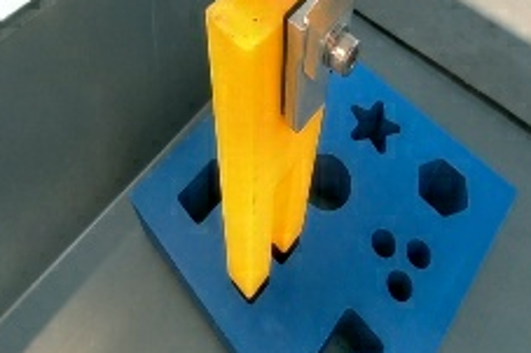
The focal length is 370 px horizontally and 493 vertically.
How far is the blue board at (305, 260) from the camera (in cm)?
27.8
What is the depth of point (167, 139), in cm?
38.3
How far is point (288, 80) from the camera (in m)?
0.131
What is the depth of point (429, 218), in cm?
28.8
